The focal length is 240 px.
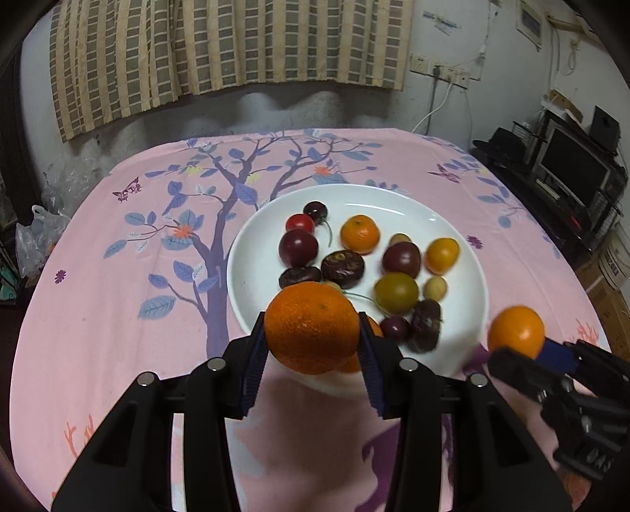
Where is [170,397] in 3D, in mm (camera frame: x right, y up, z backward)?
(-50, -49, -64)

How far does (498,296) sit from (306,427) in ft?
0.837

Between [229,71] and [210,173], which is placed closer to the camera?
[210,173]

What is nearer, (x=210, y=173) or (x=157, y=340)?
(x=157, y=340)

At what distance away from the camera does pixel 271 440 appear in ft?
0.455

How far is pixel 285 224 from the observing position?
0.848 feet

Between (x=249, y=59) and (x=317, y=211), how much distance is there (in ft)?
2.468

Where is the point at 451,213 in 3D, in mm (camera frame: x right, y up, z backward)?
(218, 72, -330)

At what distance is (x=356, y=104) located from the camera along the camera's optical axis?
82.5cm

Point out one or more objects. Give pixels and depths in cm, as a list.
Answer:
- pink cloth (118,315): 18.9 cm
- white plate (256,260): 23.5 cm

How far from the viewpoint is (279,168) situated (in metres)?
0.365

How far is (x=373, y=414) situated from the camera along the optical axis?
153 mm

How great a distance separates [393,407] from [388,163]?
1.447 feet

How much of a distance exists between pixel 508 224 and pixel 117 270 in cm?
58.8

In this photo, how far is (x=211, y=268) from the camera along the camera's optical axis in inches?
9.58

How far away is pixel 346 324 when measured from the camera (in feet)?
0.328

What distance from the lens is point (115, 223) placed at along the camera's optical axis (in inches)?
10.93

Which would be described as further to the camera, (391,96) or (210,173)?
(391,96)
